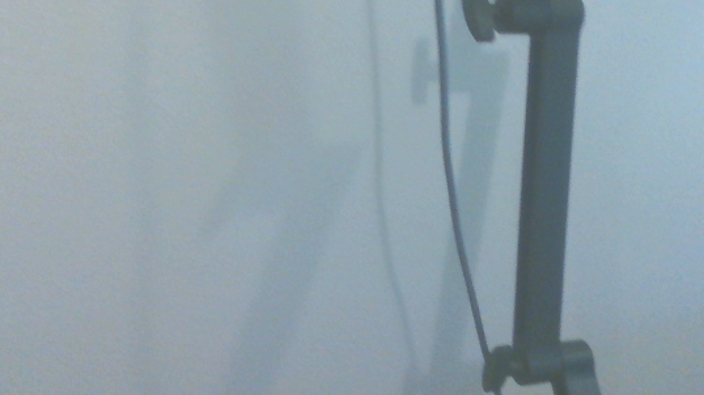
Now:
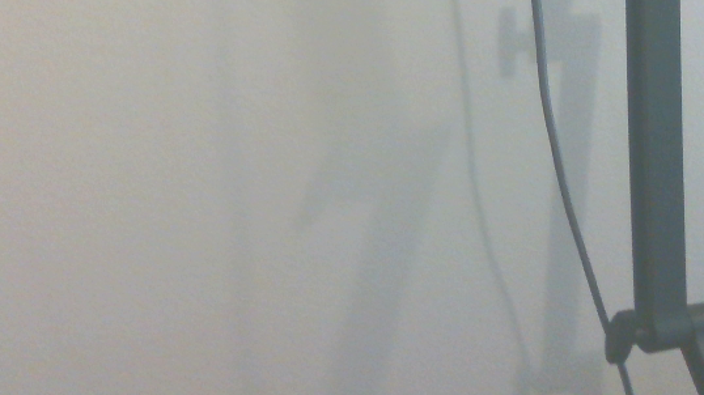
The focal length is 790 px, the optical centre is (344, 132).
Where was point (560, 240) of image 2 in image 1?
[456, 257]
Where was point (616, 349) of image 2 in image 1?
[493, 379]
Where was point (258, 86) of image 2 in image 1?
[169, 101]
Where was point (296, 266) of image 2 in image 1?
[197, 273]
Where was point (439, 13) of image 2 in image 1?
[354, 40]
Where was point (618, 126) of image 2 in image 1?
[518, 154]
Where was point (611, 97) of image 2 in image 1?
[514, 128]
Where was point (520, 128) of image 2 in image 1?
[425, 153]
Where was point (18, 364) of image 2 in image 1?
out of view
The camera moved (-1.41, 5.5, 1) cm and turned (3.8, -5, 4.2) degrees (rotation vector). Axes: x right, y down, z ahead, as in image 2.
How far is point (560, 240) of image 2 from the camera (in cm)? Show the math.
Same point in image 1: (456, 257)
Lens distortion: small
Without the rotation = (456, 257) rotated by (-3.8, 5, -4.2) degrees = (540, 303)
Disparity in y = 303 - 240 = 63 px
Pixels from centre = 303 - 132 = 171 px
Depth = (focal length * move down - pixels from centre * move ahead) / disparity = (790 * 5.5 - 171 * 1) / 63 = (4345 - 171) / 63 = 4174 / 63 = 66.3 cm
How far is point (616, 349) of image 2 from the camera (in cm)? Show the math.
Same point in image 1: (493, 379)
Lens distortion: small
Without the rotation = (493, 379) rotated by (-3.8, 5, -4.2) degrees = (591, 429)
Disparity in y = 429 - 349 = 80 px
Pixels from centre = 429 - 132 = 297 px
Depth = (focal length * move down - pixels from centre * move ahead) / disparity = (790 * 5.5 - 297 * 1) / 80 = (4345 - 297) / 80 = 4048 / 80 = 50.6 cm
